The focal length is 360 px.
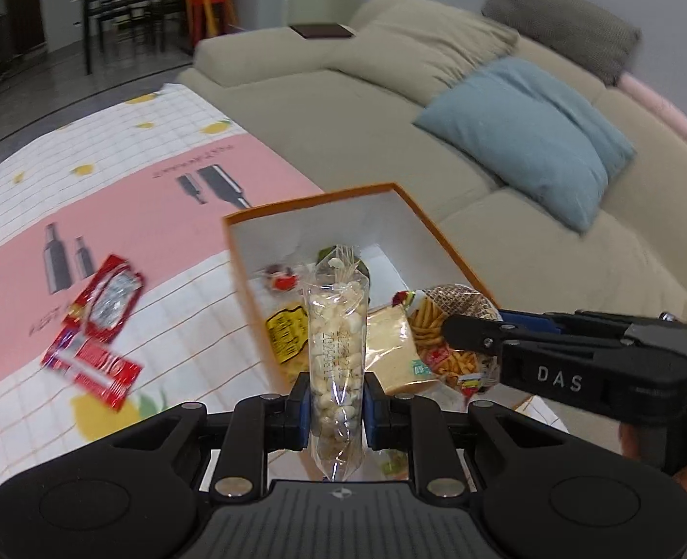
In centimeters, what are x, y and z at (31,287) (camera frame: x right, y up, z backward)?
(-46.8, -0.4, -39.0)

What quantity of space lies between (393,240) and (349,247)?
0.060 meters

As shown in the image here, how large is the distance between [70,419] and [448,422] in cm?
40.6

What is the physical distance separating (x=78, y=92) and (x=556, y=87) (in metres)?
2.934

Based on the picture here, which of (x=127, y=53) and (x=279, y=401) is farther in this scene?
(x=127, y=53)

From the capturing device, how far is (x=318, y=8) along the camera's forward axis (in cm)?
215.5

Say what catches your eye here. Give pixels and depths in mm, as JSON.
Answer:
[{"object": "table", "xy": [155, 214], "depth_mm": 507}, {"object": "orange box", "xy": [237, 258], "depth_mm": 328}]

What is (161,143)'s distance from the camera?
64.1 centimetres

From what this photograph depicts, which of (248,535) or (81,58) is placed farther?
(81,58)

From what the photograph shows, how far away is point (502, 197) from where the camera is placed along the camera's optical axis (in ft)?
2.072

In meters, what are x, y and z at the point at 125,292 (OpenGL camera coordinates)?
(-0.269, -0.013, -0.388)

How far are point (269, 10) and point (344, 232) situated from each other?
243.9cm

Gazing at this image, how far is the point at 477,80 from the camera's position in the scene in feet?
2.357

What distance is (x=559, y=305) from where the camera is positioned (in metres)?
0.474

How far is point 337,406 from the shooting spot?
0.123 metres

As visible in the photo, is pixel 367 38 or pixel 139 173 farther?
pixel 367 38

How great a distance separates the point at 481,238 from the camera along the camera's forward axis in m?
0.554

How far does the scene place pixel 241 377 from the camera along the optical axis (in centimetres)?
36.5
